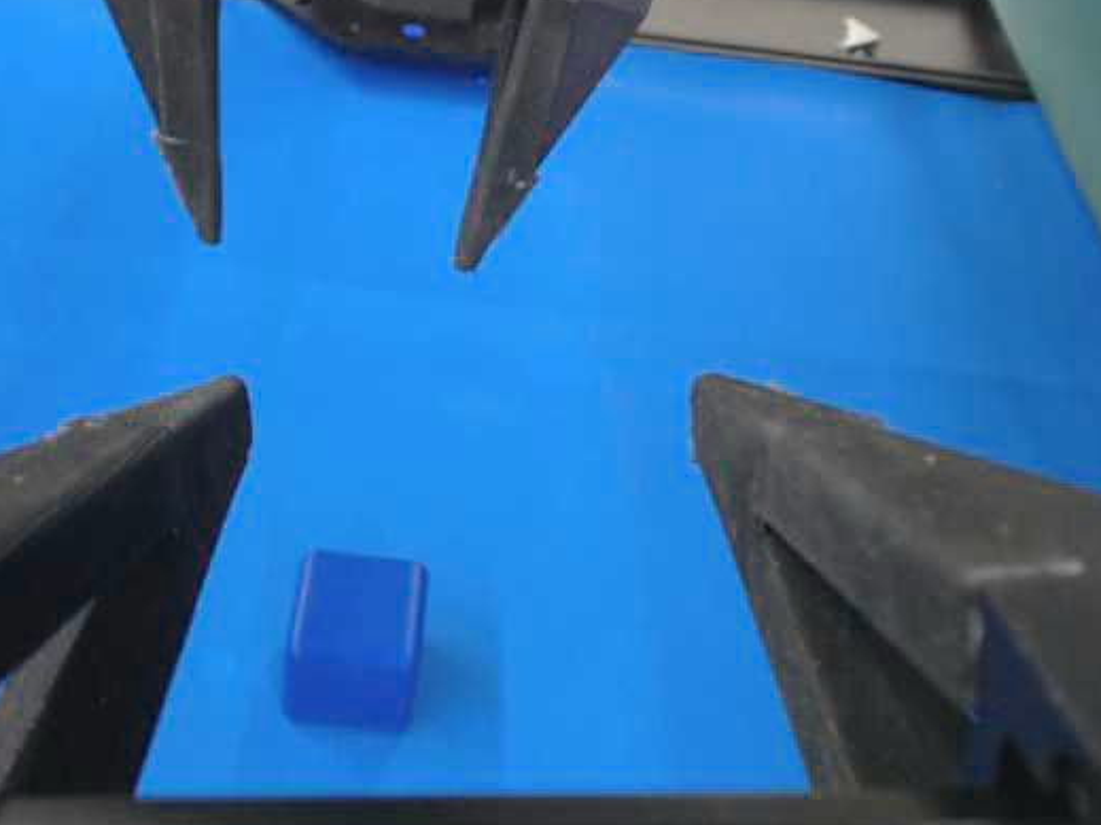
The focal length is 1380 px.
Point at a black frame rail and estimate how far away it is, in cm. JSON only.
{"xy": [923, 26], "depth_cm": 85.9}
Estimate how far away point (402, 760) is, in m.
0.422
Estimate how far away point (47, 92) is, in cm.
66.6
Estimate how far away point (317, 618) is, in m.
0.409
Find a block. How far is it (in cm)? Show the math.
Position in the image: (355, 637)
Edges: (346, 726), (364, 557)
Apparent size = √((364 − 346)² + (726 − 557)²) = 170 px
Physical size ≈ 5.1 cm
Depth = focal length × physical size / apparent size = 1380 × 5.1 / 170 = 41.4 cm
